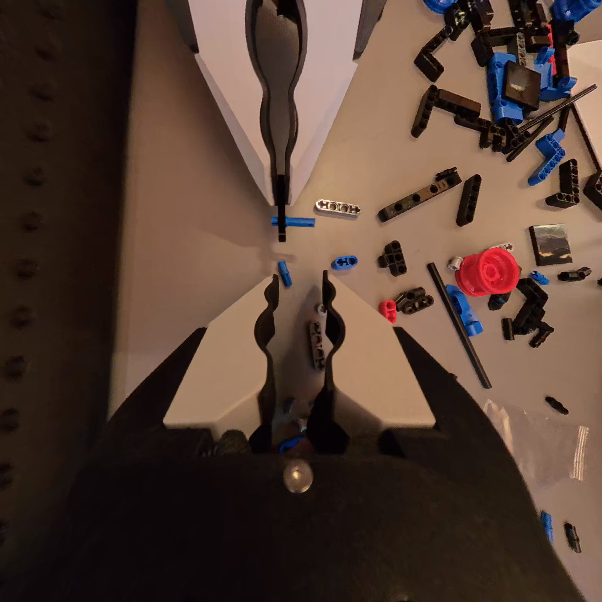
Q1. What margin of depth does the spot at (x=244, y=261) have over the spot at (x=219, y=45)?
A1. 6.3 centimetres

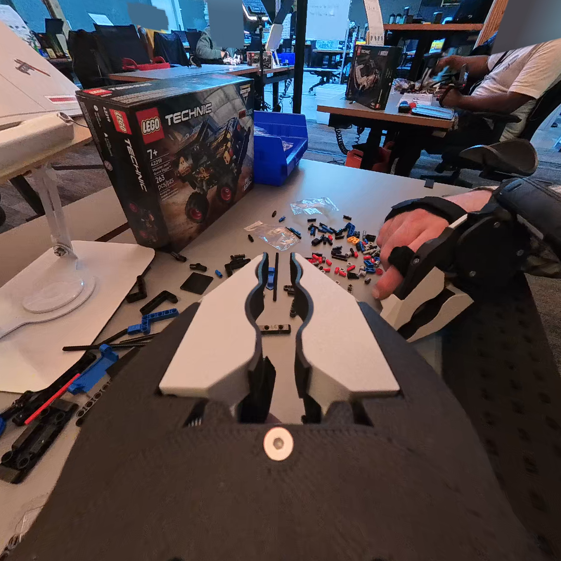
Q2. What margin of depth does the spot at (x=323, y=123) have over the spot at (x=351, y=76)?
A2. 214.5 centimetres

